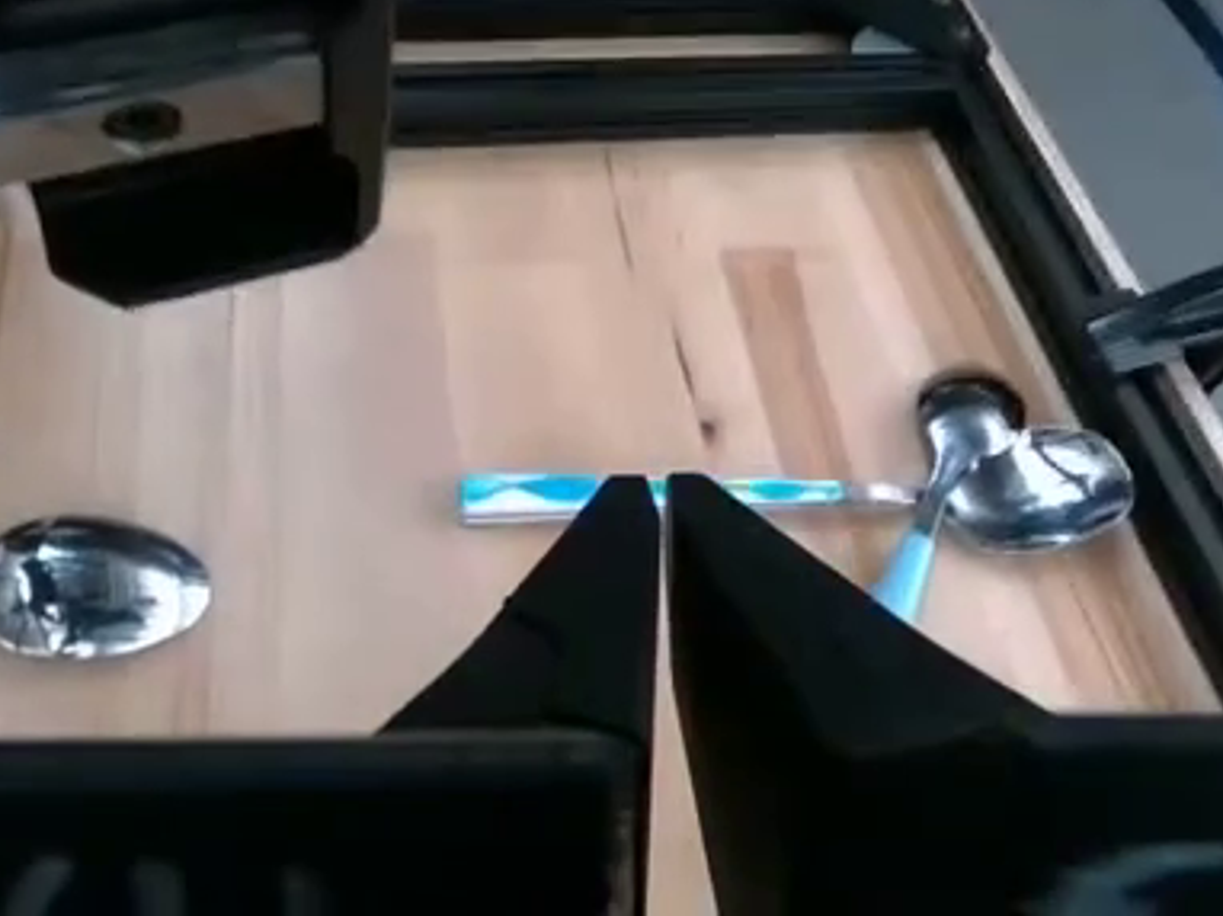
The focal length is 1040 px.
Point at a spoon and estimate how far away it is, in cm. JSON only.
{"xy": [84, 590], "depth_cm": 24.0}
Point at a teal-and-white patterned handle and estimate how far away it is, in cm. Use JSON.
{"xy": [504, 498], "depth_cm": 26.8}
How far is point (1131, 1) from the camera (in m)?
1.958
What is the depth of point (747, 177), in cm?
35.1
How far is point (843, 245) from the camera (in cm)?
33.7
